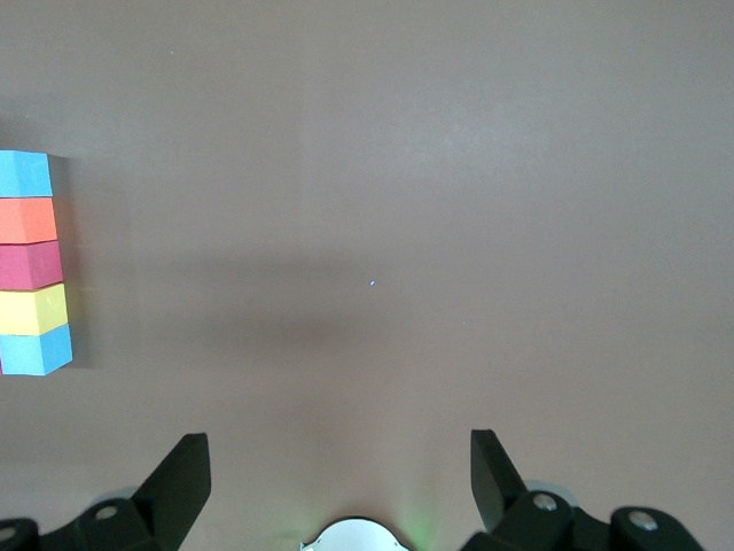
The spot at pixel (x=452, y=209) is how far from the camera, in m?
0.622 m.
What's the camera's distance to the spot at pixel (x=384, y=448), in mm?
698 mm.
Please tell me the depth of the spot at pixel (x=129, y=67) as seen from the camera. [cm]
59.3 cm.
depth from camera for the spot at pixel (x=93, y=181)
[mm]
625 mm.
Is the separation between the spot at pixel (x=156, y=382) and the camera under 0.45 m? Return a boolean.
False
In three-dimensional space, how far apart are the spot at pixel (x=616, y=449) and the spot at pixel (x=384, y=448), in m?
0.362 m.
